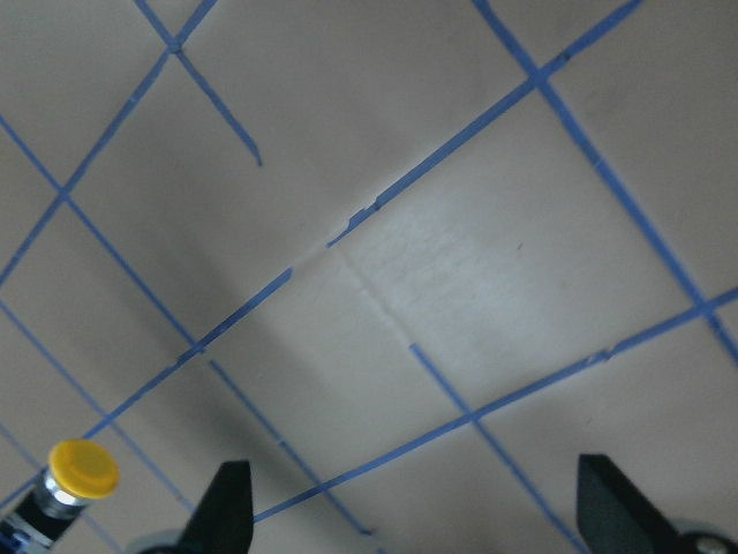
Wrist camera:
**Depth-wise, the point at (720, 311) or the point at (474, 536): which comes first? Reply in plain English.**
The point at (720, 311) is the nearer one.

